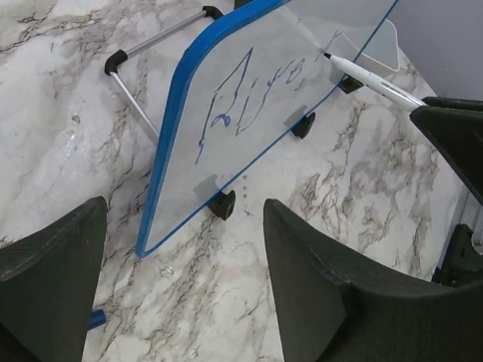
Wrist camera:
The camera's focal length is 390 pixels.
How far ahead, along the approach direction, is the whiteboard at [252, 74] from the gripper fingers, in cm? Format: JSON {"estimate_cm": 6.9}
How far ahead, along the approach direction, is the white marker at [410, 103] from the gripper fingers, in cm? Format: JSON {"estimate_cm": 11.8}
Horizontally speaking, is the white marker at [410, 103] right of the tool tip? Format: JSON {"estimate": true}
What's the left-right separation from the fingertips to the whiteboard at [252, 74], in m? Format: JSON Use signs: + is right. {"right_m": 0.031}
